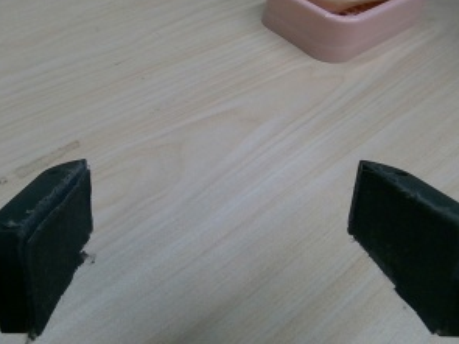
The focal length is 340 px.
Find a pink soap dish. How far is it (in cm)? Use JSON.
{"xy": [332, 36], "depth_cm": 24.6}
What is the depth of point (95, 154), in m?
0.20
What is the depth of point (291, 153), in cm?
20.5
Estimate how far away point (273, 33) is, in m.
0.28
